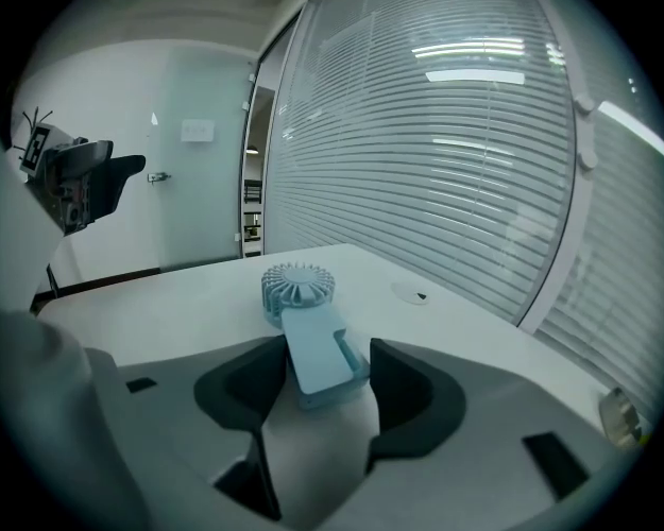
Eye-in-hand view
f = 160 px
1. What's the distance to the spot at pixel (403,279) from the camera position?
Relative to the camera, the spot at pixel (403,279) sits at a depth of 26.1 centimetres.
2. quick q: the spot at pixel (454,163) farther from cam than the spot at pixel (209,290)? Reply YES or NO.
YES
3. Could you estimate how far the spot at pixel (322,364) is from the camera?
The spot at pixel (322,364) is at a depth of 8.1 centimetres.
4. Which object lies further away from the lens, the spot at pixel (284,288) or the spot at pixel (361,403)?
Between the spot at pixel (284,288) and the spot at pixel (361,403), the more distant from the lens is the spot at pixel (284,288).
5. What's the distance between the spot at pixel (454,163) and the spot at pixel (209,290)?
Going straight from the spot at pixel (454,163) to the spot at pixel (209,290) covers 42.4 centimetres.
